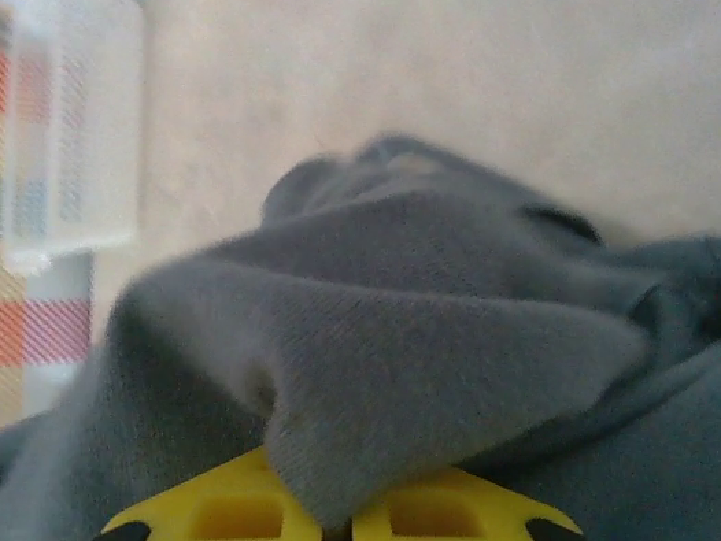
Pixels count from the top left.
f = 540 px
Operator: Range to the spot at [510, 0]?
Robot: It's 259 mm away.
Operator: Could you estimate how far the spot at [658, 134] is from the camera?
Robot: It's about 211 mm away.
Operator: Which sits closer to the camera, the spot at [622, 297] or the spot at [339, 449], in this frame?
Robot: the spot at [339, 449]
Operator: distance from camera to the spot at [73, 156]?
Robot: The depth is 517 mm.
